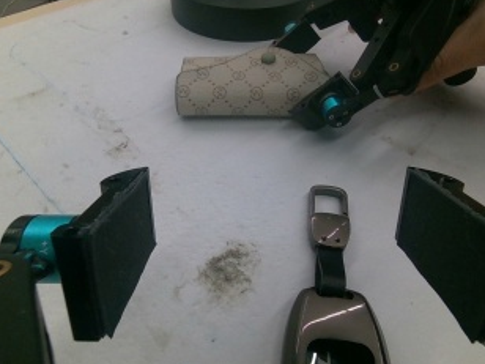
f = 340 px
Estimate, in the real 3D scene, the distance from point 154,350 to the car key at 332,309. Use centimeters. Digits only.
7.7

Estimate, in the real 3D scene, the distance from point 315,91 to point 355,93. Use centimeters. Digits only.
2.4

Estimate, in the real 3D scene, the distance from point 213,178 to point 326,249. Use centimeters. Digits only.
8.0

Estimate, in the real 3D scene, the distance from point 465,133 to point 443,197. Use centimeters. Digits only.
19.0

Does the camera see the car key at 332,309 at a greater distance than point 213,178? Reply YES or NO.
NO

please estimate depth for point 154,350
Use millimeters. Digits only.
144

